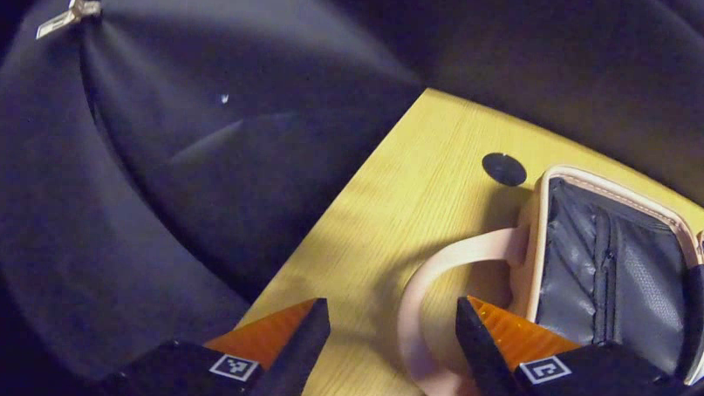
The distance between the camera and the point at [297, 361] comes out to 9.6 centimeters.
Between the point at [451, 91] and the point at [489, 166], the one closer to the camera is the point at [489, 166].
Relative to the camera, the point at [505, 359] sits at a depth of 7.4 centimeters.
